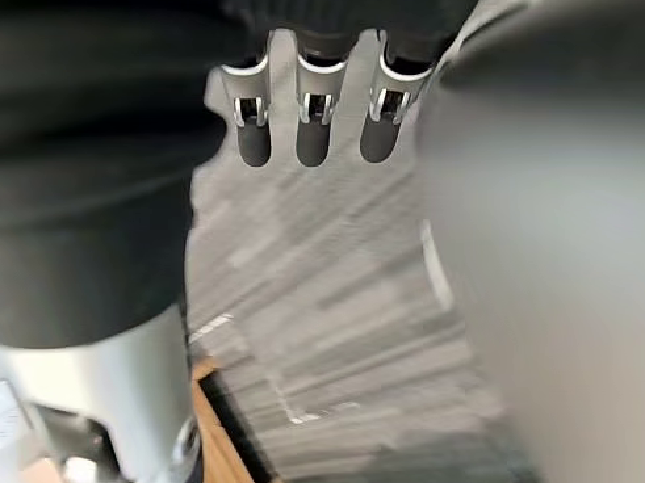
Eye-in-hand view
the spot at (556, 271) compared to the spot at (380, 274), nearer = the spot at (556, 271)
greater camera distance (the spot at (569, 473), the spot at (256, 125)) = the spot at (256, 125)
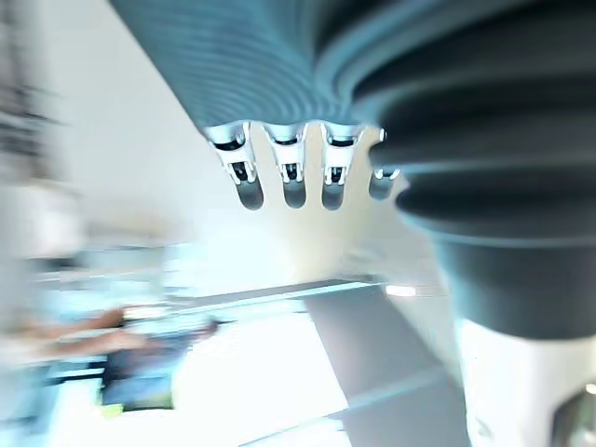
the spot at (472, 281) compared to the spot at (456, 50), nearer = the spot at (456, 50)
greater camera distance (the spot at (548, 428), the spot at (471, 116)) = the spot at (548, 428)
